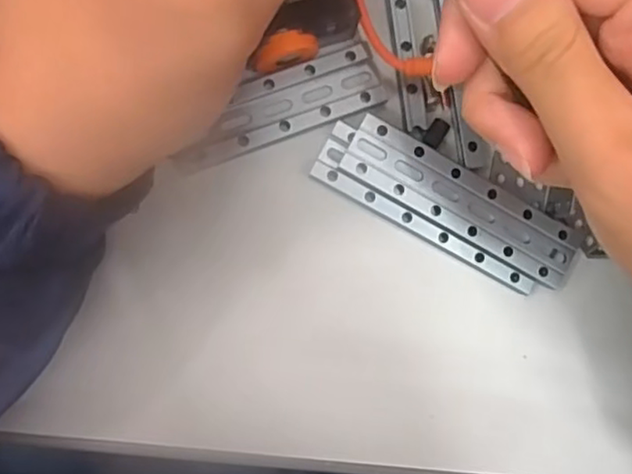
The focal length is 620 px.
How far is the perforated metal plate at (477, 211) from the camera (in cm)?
23.9
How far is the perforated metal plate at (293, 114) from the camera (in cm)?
23.0
